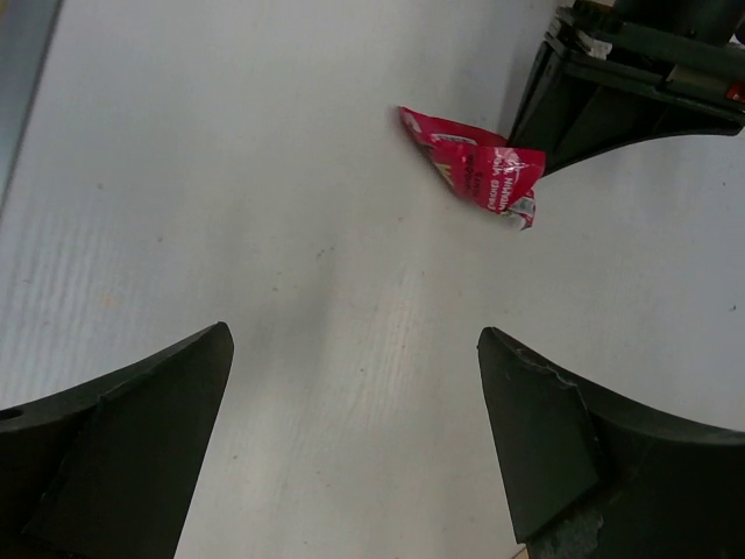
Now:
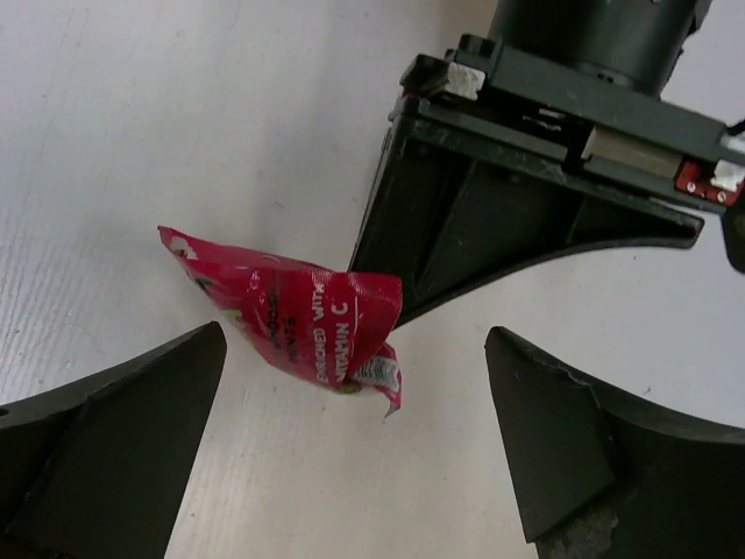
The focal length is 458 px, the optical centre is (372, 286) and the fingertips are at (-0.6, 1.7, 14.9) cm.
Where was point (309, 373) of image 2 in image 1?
[483, 203]
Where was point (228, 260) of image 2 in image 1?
[442, 132]
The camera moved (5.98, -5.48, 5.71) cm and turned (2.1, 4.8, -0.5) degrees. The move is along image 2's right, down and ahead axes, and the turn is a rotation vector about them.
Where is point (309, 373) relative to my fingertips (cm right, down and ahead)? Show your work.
Match in image 1: (483, 203)
Lens distortion: small
Corrected for the turn = (483, 203) rotated by (-2.1, -4.8, 0.5) degrees = (443, 222)
Shift in y = 222 - 373 = -151 px
Pixels from centre = 222 - 286 = -64 px
Depth = (focal length * move down - pixels from centre * move ahead) / shift = (458 * (-5.48) - (-64) * 5.71) / (-151) = (-2509.84 - (-365.44)) / (-151) = -2144.4 / (-151) = 14.2 cm
Right of the camera = (x - centre x) * depth / focal length = (309 - 372) * 14.2 / 458 = -2.0 cm
Down from the camera = (y - centre y) * depth / focal length = (373 - 286) * 14.2 / 458 = 2.7 cm
From the fingertips = (right, down, depth) - fingertips = (-2.0, 2.7, 14.2) - (-0.6, 1.7, 14.9) = (-1.4, 1.0, -0.7) cm
Would closing now pinch that exact spot? yes
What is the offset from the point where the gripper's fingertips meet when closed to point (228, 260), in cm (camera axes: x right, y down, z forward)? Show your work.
Match in image 1: (442, 132)
Lens distortion: small
Corrected for the turn = (442, 132) rotated by (-2.1, -4.8, 0.5) degrees = (404, 152)
Shift in x = 404 - 228 = 176 px
Pixels from centre = 404 - 372 = 32 px
Depth = (focal length * move right - pixels from centre * move ahead) / shift = (458 * 5.98 - 32 * 5.71) / 176 = (2738.84 - 182.72) / 176 = 2556.12 / 176 = 14.5 cm
Right of the camera = (x - centre x) * depth / focal length = (228 - 372) * 14.5 / 458 = -4.6 cm
Down from the camera = (y - centre y) * depth / focal length = (260 - 286) * 14.5 / 458 = -0.8 cm
From the fingertips = (right, down, depth) - fingertips = (-4.6, -0.8, 14.5) - (-0.6, 1.7, 14.9) = (-4.0, -2.5, -0.4) cm
Would closing now pinch that exact spot? no
